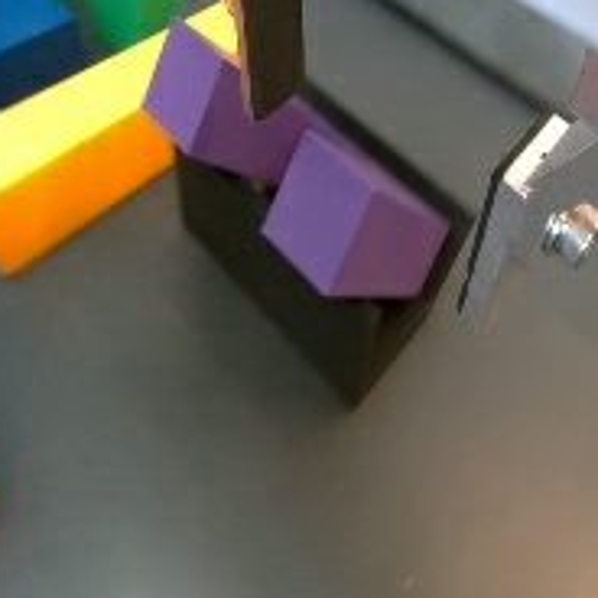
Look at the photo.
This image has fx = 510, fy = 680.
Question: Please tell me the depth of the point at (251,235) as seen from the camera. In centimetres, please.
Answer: 22.5

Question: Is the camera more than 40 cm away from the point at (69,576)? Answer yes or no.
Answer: no

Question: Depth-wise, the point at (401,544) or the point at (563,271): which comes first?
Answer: point at (401,544)

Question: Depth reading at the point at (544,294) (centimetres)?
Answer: 26.7

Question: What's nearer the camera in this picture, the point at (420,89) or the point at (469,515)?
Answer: point at (469,515)

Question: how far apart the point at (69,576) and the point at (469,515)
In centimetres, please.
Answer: 15.3

